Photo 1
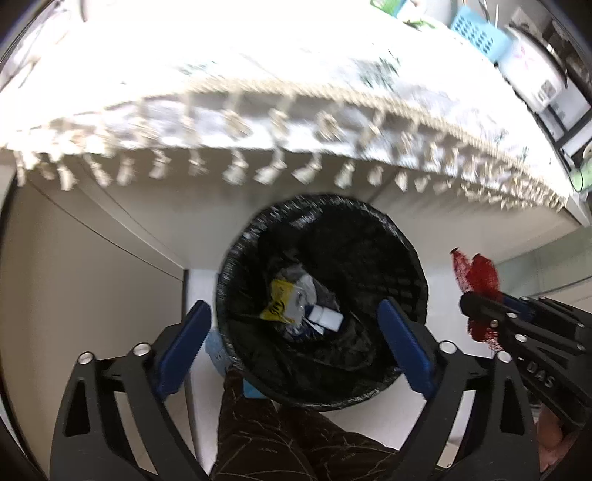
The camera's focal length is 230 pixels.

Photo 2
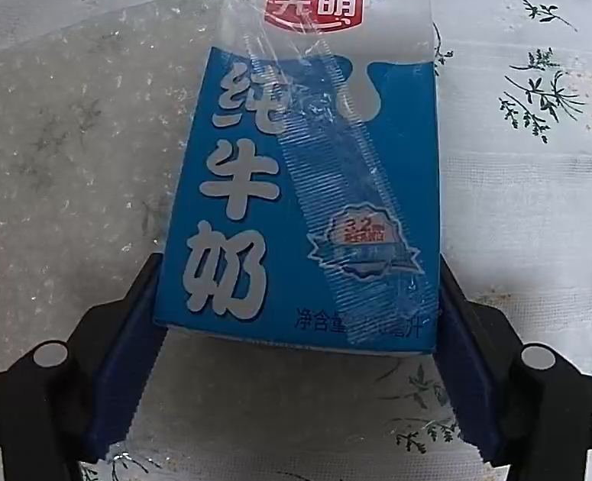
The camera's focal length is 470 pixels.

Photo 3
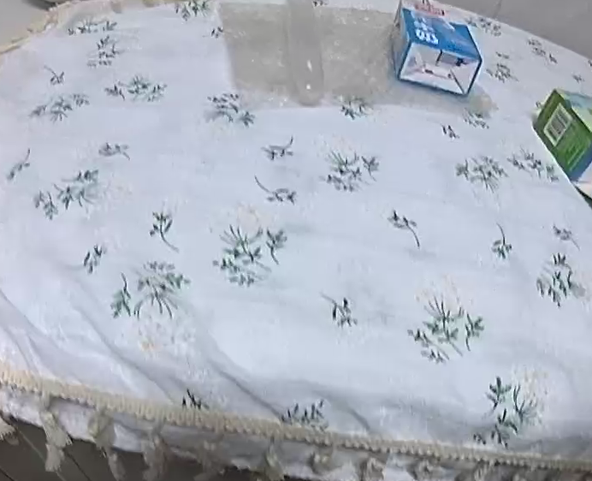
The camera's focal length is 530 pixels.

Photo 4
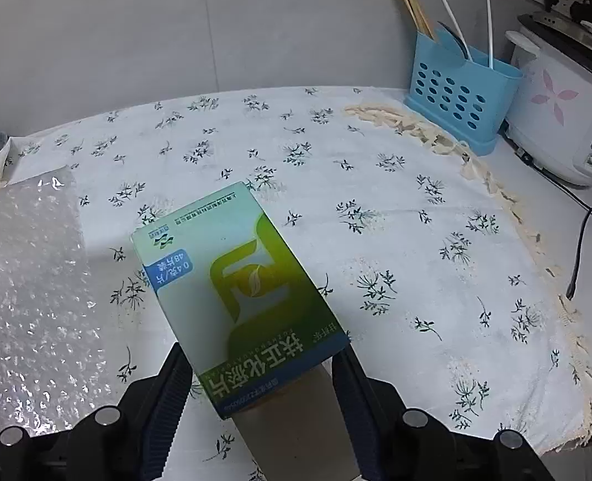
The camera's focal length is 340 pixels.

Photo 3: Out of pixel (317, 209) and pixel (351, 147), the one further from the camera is pixel (351, 147).
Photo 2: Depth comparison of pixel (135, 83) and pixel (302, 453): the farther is pixel (135, 83).
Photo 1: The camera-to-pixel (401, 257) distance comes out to 0.307 metres.
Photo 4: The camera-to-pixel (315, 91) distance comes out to 0.511 metres.
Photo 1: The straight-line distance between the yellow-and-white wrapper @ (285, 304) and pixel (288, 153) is 0.370 metres.
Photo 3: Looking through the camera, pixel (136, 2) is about 0.483 metres away.
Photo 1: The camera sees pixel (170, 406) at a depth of 0.502 metres.
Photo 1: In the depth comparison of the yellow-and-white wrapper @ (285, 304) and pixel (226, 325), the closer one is pixel (226, 325).
